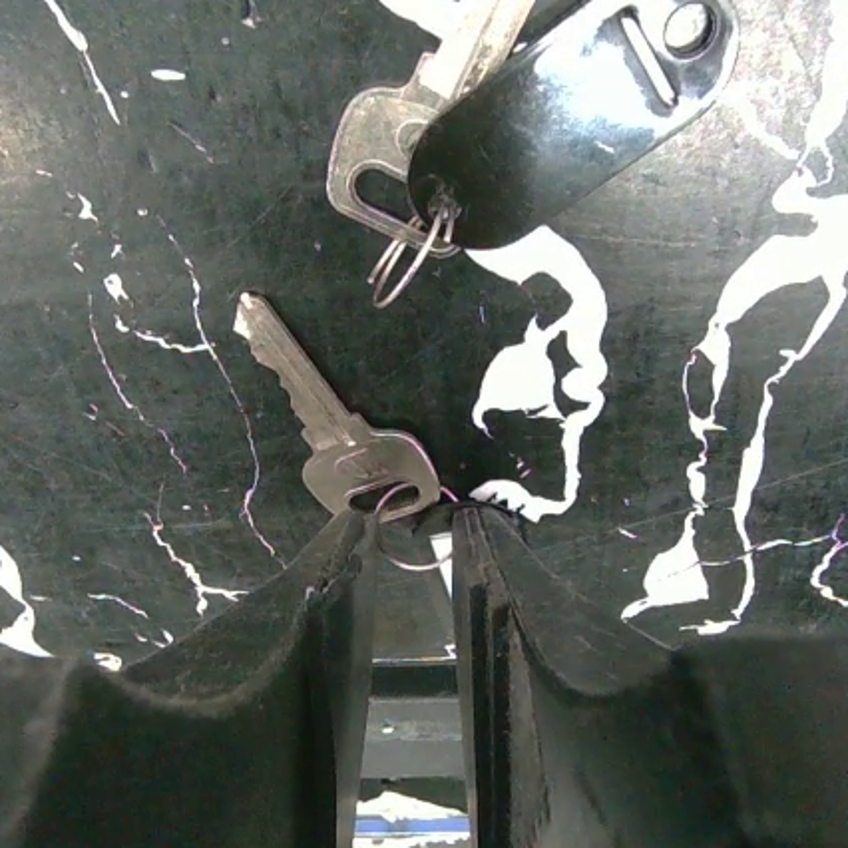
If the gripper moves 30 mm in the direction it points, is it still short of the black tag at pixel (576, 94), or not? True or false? False
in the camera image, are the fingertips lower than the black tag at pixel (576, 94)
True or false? True.
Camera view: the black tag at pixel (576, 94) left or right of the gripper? Pretty sure it's right.
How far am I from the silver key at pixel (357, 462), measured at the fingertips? That's about 11 mm.
